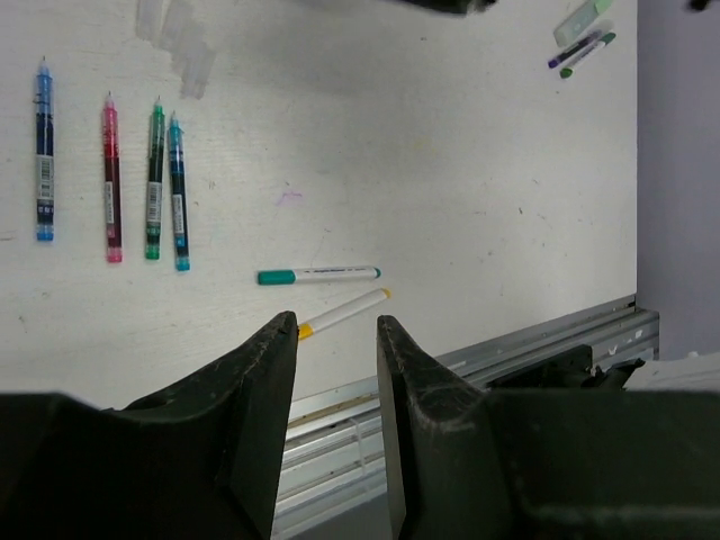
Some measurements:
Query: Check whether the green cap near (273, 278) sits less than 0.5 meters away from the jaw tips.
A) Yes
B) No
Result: A)
